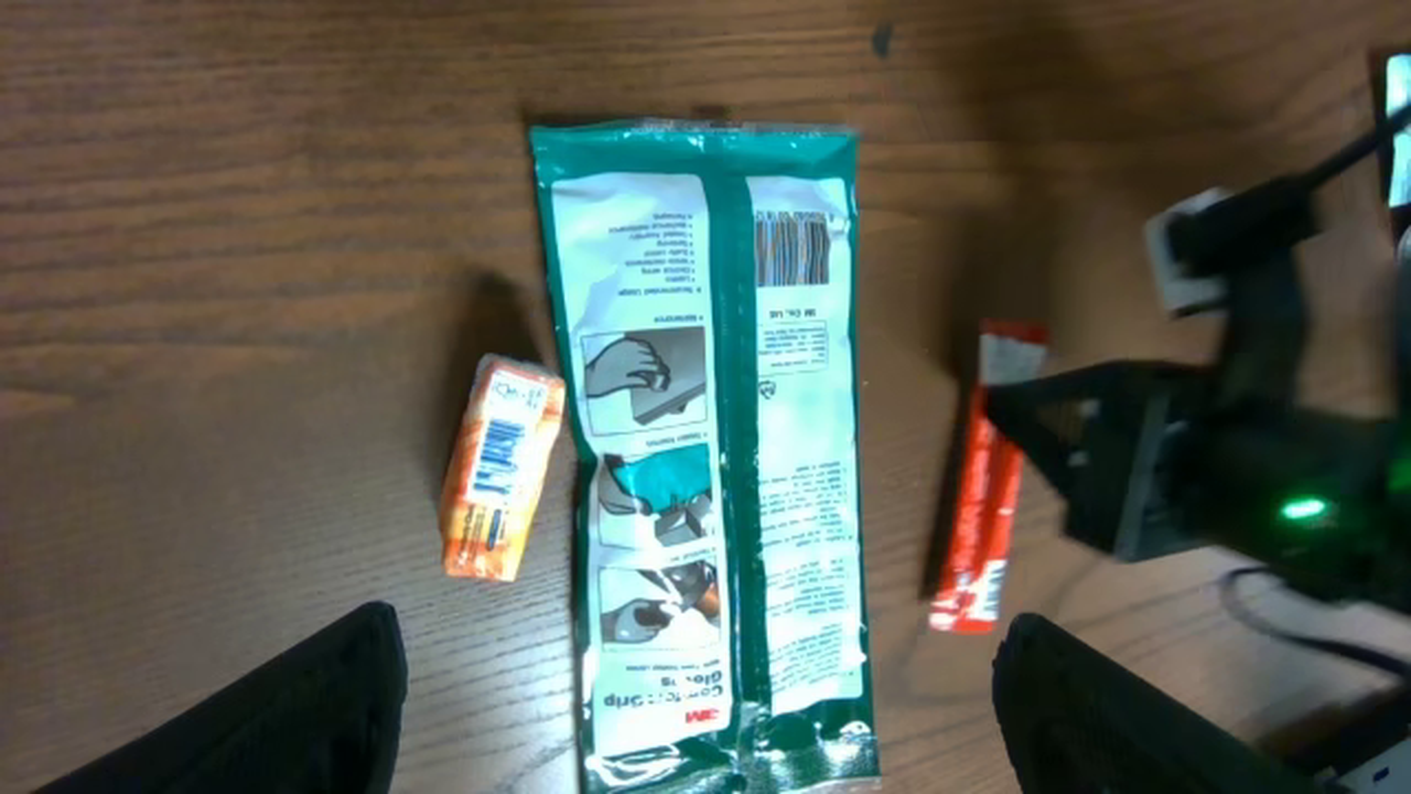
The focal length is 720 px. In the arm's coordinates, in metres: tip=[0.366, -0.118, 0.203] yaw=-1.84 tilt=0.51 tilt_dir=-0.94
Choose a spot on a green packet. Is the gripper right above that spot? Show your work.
Green packet: pixel (697, 212)
Where the gripper would land: (555, 464)
Gap right in the picture ≈ 0.059 m
Gap up in the picture ≈ 0.094 m
Picture right, in the arm's axes = (cos(yaw), sin(yaw)) = (cos(-1.84), sin(-1.84)) = (-0.266, -0.964)
Picture up, in the arm's axes = (-sin(yaw), cos(yaw)) = (0.964, -0.266)
Move = gap right × picture right + gap up × picture up = 0.059 × (-0.266, -0.964) + 0.094 × (0.964, -0.266) = (0.075, -0.082) m
New position = tip + move = (0.366, -0.118) + (0.075, -0.082) = (0.441, -0.200) m
Distance to move = √(0.075² + (-0.082)²) = 0.111 m
Lined up (within 0.02 m)? 0.111 ≥ 0.02, so no
